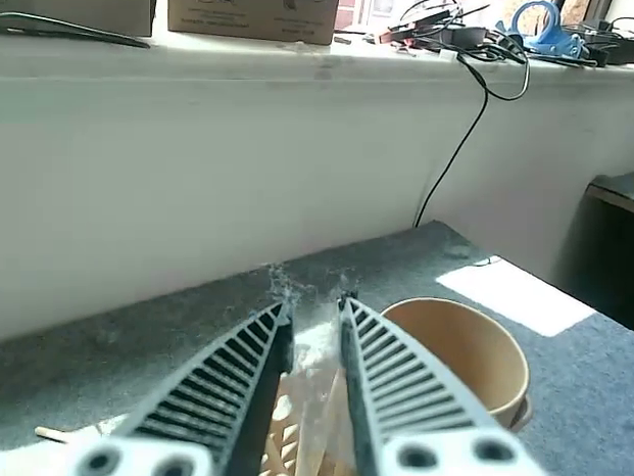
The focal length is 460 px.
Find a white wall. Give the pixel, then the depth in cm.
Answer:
[193,177], 48.0 cm

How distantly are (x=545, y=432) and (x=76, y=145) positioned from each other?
49.3cm

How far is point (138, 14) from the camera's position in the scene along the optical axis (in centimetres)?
36.2

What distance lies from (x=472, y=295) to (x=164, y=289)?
15.65 inches

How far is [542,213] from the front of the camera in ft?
3.255

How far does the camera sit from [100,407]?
0.396 metres

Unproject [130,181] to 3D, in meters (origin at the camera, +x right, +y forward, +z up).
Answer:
(-0.178, 0.441, 0.054)

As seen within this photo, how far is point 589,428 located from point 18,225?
1.815ft

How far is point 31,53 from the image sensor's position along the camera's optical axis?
1.087 ft

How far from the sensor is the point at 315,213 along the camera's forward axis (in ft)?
2.016

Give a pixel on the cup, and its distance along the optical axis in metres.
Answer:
(468, 350), 0.254 metres

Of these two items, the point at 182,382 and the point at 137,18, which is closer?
the point at 182,382

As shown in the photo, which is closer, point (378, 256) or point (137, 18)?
point (137, 18)

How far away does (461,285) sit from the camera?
2.120 feet

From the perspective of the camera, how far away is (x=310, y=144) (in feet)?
1.813

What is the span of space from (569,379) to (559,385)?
0.060ft

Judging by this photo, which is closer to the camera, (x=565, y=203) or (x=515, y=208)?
(x=515, y=208)

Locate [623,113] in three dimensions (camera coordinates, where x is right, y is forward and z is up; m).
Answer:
(0.642, 0.974, 0.260)

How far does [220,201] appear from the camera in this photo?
1.687 feet
